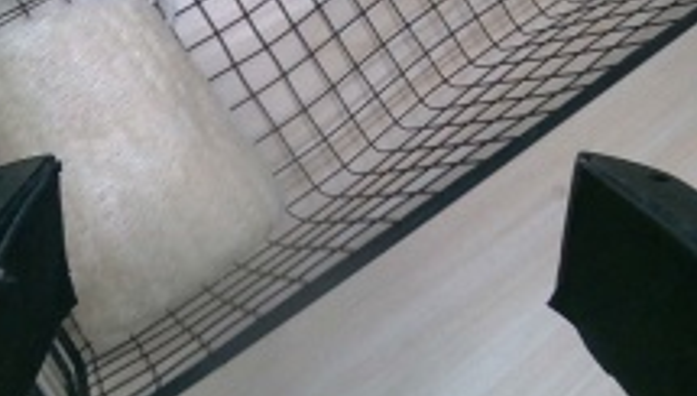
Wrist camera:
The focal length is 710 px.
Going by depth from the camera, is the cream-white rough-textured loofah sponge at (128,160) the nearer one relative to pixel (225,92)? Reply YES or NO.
YES
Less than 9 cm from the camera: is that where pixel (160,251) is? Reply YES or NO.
NO
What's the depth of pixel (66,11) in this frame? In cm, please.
about 16.1 cm
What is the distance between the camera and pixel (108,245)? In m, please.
about 0.159 m
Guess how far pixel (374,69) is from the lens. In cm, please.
about 26.0 cm
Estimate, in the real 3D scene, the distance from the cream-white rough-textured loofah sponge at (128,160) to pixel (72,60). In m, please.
about 0.028 m
